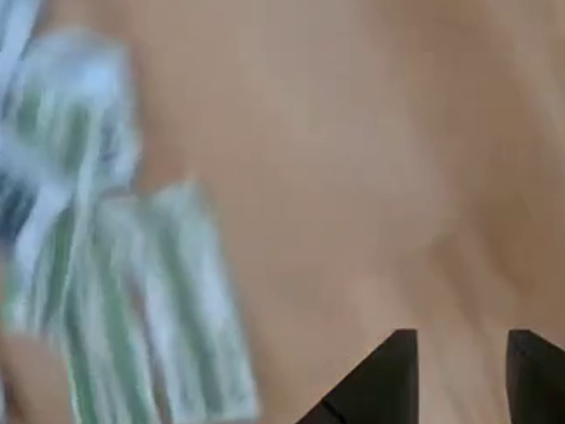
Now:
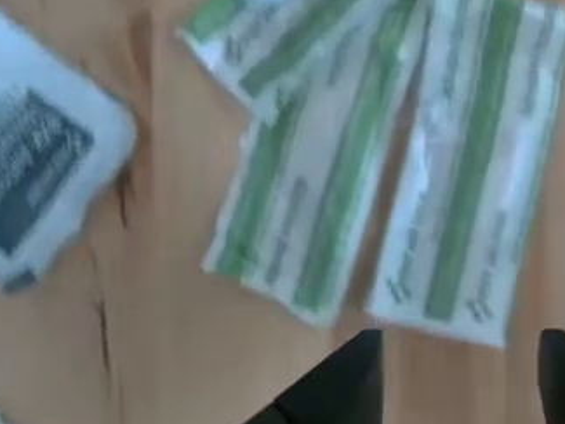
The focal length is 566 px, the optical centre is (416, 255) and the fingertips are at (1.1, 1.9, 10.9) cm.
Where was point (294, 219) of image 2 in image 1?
[109, 386]
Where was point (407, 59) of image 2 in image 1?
[115, 264]
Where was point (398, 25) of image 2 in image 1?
[96, 249]
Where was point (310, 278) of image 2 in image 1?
[137, 418]
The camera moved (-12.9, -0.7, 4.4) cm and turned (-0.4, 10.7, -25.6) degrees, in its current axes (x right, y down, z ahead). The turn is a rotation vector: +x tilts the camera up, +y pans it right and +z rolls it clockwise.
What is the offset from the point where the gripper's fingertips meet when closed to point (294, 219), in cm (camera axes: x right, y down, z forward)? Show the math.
Same point in image 1: (109, 386)
Lens distortion: small
Corrected for the turn = (109, 386) rotated by (0.4, -10.7, 25.6) degrees = (-73, 209)
Shift in x = -73 − 294 = -367 px
Pixels from centre = -73 − 416 = -489 px
Depth = (focal length × move right − pixels from centre × move ahead) ÷ shift = (566 × (-12.9) − (-489) × 4.4) ÷ (-367) = (-7301.4 − (-2151.6)) ÷ (-367) = -5149.8 ÷ (-367) = 14.0 cm
Right of the camera = (x − centre x) × depth ÷ focal length = (294 − 416) × 14.0 ÷ 566 = -3.0 cm
Down from the camera = (y − centre y) × depth ÷ focal length = (219 − 255) × 14.0 ÷ 566 = -0.9 cm
From the fingertips = (right, down, depth) − fingertips = (-3.0, -0.9, 14.0) − (1.1, 1.9, 10.9) = (-4.1, -2.8, 3.1) cm
Would closing now pinch that exact spot? no
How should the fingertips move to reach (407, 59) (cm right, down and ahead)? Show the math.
Same point in image 1: (115, 264)
Lens distortion: small
Corrected for the turn = (115, 264) rotated by (0.4, -10.7, 25.6) degrees = (-3, 88)
Shift in x = -3 − 407 = -410 px
Pixels from centre = -3 − 416 = -419 px
Depth = (focal length × move right − pixels from centre × move ahead) ÷ shift = (566 × (-12.9) − (-419) × 4.4) ÷ (-410) = (-7301.4 − (-1843.6)) ÷ (-410) = -5457.8 ÷ (-410) = 13.3 cm
Right of the camera = (x − centre x) × depth ÷ focal length = (407 − 416) × 13.3 ÷ 566 = -0.2 cm
Down from the camera = (y − centre y) × depth ÷ focal length = (59 − 255) × 13.3 ÷ 566 = -4.6 cm
From the fingertips = (right, down, depth) − fingertips = (-0.2, -4.6, 13.3) − (1.1, 1.9, 10.9) = (-1.3, -6.5, 2.4) cm
Would closing now pinch that exact spot? no
